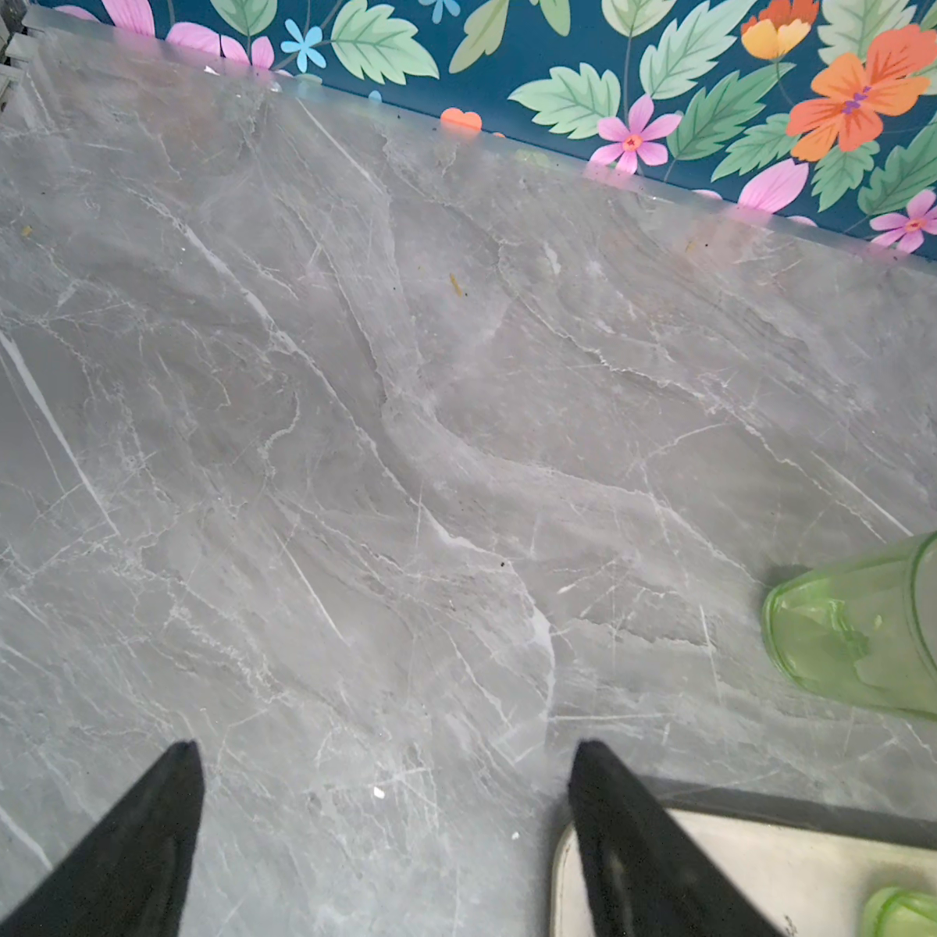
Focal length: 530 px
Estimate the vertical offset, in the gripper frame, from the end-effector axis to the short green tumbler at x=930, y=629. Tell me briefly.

Go 0.067 meters down.

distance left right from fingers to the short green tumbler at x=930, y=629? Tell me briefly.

0.230 meters to the right, more or less.

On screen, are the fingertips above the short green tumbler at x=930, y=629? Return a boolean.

False.

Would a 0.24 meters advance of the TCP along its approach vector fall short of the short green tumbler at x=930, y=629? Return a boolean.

False

